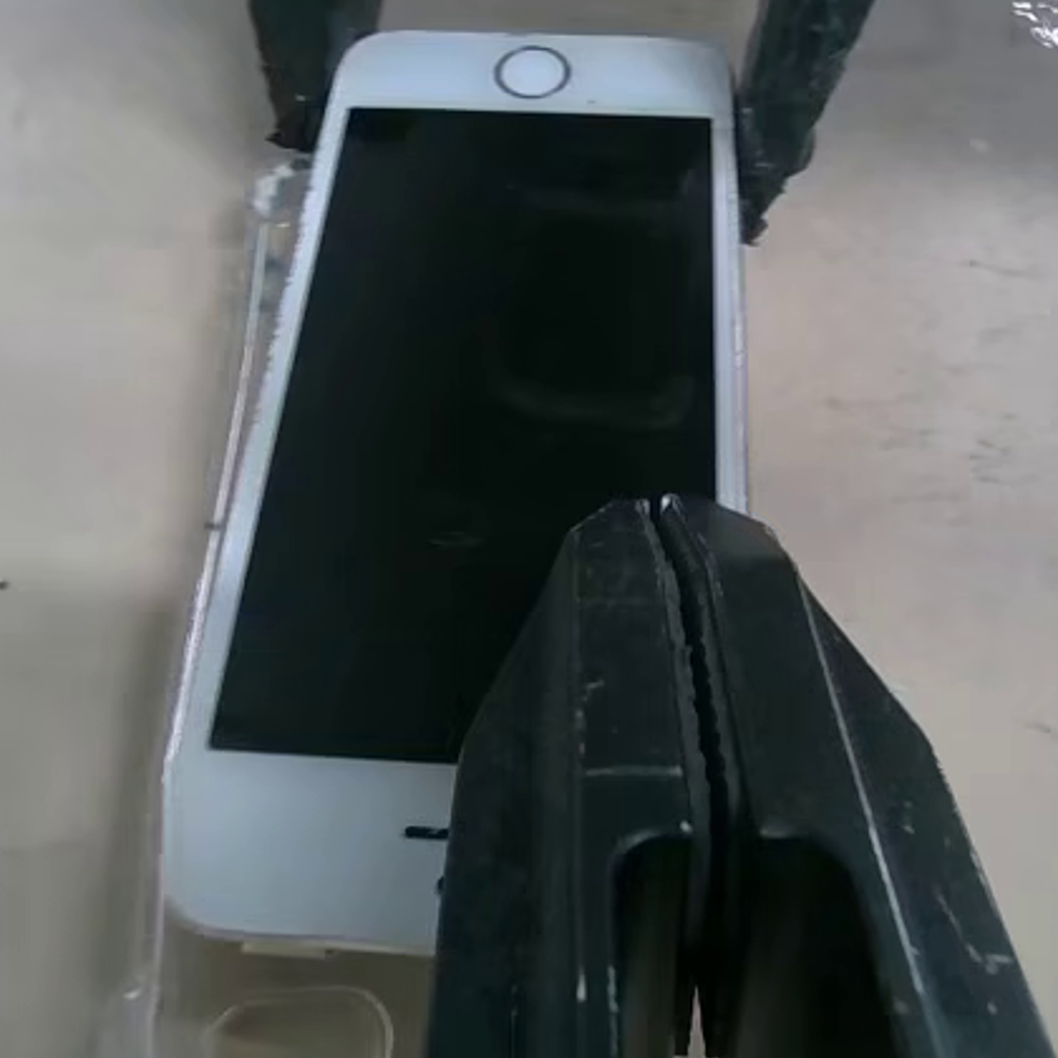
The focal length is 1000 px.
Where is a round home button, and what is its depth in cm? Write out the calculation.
Location: (530, 74)
Opposite edges: (497, 71), (570, 71)
Apparent size = 570 − 497 = 73 px
True size ≈ 1.0 cm
Distance = focal length × true size / apparent size = 1000 × 1.0 / 73 = 13.7 cm
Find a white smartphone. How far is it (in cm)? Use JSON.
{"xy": [507, 353], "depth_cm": 11.6}
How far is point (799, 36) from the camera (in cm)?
11.8
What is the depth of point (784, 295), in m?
0.14
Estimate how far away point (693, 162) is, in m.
0.13
